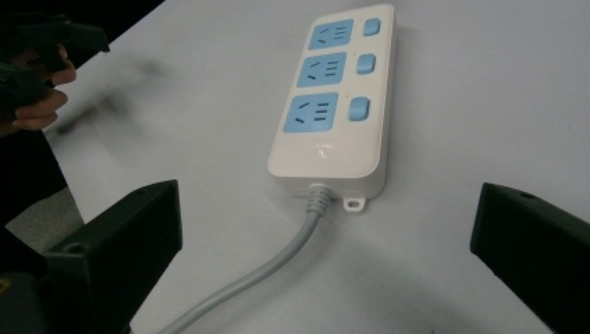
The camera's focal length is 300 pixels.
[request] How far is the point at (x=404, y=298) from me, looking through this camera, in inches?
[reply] 5.9
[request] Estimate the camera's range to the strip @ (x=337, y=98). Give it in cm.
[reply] 20.3
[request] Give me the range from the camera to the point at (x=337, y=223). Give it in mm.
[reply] 187
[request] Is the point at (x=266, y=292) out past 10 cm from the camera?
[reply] yes
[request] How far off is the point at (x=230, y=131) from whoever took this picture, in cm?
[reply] 27.3
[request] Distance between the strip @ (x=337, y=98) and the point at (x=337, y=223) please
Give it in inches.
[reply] 3.3
